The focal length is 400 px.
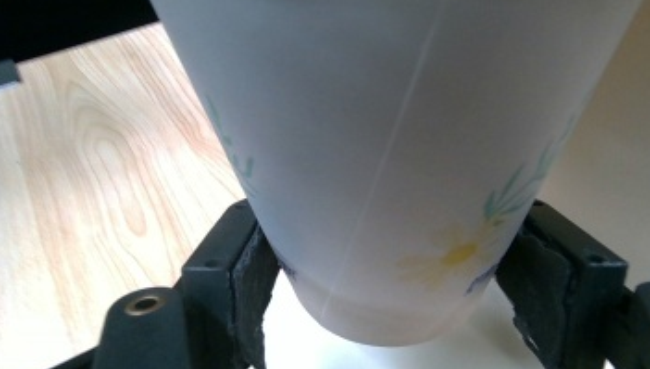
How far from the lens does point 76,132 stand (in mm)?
287

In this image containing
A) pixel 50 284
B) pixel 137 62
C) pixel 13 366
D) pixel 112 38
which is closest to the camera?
pixel 13 366

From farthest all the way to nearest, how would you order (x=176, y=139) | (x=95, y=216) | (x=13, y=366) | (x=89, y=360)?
(x=176, y=139)
(x=95, y=216)
(x=13, y=366)
(x=89, y=360)

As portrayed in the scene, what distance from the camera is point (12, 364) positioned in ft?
0.554

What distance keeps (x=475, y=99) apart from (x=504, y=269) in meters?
0.060

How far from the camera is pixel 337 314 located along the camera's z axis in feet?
0.257

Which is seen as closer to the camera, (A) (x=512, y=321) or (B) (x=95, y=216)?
(A) (x=512, y=321)

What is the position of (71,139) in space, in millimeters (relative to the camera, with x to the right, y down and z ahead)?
(-170, -30, 281)

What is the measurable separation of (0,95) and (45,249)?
0.636 ft

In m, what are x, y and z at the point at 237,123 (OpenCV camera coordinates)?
(-0.011, -0.008, 0.051)

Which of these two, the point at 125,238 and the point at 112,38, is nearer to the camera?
the point at 125,238

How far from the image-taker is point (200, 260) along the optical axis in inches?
2.80

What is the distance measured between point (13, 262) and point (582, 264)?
0.245 meters

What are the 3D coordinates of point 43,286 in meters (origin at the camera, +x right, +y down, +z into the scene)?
(-0.131, 0.048, 0.195)

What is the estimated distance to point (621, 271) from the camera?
0.063 m

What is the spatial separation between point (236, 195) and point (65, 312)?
0.307ft

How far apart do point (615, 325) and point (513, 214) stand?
27 mm

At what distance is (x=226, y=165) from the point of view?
24.7 centimetres

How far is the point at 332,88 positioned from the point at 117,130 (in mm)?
283

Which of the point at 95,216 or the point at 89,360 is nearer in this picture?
the point at 89,360

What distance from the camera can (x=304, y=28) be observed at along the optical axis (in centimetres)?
3.7

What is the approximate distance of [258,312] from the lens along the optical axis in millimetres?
81

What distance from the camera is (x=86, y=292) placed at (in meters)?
0.191
